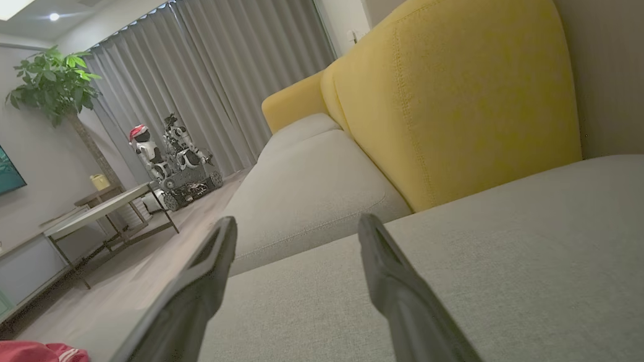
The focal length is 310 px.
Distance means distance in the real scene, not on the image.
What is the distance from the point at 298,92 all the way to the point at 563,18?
2445mm

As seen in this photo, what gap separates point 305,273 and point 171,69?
3878 millimetres

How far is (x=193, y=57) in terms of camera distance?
3.532 meters

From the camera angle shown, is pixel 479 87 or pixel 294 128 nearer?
pixel 479 87

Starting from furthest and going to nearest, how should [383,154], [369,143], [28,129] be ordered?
[28,129] → [369,143] → [383,154]

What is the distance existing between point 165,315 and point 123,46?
4.412m

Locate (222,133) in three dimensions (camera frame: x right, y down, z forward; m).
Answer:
(-1.254, -0.602, 3.774)

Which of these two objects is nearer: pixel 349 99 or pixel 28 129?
pixel 349 99

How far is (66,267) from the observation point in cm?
212.3

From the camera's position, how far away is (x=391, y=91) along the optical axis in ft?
1.894

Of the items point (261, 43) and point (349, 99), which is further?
point (261, 43)

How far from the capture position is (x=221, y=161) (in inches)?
151.87

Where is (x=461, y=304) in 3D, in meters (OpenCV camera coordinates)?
(0.125, 0.112, 0.278)

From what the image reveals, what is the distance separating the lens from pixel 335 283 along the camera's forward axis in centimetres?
37.2

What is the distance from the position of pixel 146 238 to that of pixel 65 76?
75.12 inches

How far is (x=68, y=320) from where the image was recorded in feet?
5.118

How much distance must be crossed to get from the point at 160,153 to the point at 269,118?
1611 mm

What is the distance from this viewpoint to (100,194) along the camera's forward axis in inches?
104.86

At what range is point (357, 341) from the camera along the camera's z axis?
0.908 ft

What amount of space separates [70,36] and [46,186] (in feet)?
6.498

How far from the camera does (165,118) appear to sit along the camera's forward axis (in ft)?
12.119

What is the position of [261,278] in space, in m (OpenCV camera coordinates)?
(-0.094, 0.153, 0.461)

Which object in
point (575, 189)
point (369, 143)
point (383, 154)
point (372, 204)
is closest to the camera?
point (575, 189)
